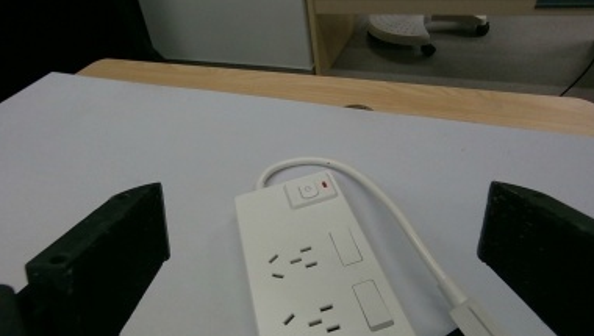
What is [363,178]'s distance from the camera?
0.962 ft

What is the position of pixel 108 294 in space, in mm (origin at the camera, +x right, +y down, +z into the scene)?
(-38, 26, 68)

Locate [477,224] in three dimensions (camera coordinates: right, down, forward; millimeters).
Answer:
(137, 43, 259)

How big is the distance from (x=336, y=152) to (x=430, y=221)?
0.114 metres

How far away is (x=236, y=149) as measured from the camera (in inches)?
14.40

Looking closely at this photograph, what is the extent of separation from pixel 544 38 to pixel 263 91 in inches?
68.40

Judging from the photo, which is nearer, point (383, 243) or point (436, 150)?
point (383, 243)

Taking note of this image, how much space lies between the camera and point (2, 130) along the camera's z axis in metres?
0.472

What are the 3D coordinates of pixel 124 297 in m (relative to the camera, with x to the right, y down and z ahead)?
(-0.038, 0.028, 0.073)

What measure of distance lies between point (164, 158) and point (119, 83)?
9.33 inches

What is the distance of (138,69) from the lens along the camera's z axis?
0.596 m

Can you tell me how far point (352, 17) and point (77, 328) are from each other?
6.620 feet

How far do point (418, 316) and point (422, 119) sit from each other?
0.210 metres

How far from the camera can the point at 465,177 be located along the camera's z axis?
0.295 m

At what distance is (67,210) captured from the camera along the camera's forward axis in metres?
0.334

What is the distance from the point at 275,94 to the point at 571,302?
43.0 cm

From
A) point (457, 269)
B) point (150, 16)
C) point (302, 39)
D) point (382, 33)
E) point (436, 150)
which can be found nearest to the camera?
point (457, 269)

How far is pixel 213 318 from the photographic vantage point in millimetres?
234

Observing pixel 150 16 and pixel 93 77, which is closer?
pixel 93 77

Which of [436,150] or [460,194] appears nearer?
[460,194]

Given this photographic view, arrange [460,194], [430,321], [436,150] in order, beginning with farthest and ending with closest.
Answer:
1. [436,150]
2. [460,194]
3. [430,321]

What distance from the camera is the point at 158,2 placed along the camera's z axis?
1.479m

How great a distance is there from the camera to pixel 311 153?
0.343m
